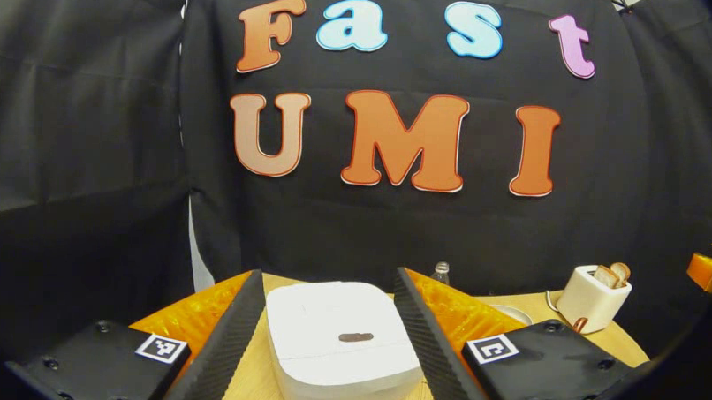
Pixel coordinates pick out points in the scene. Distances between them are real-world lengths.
The distance separating the spot at [385, 41] and the spot at [292, 119] is roughly 0.408 metres.
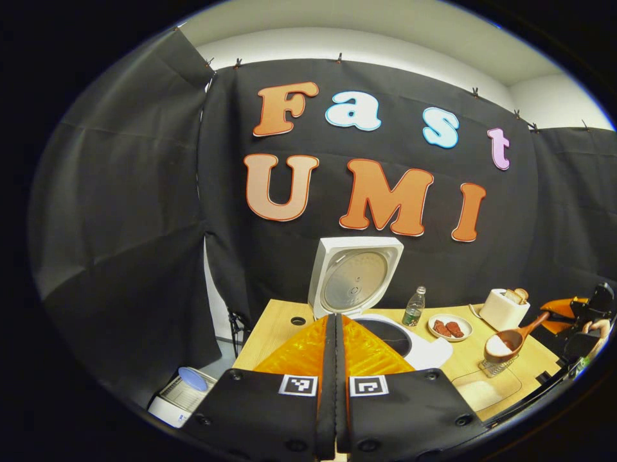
The distance separating the dark inner pot seen at [395, 334] and the wooden table seen at [271, 326] is roughly 0.431 metres.
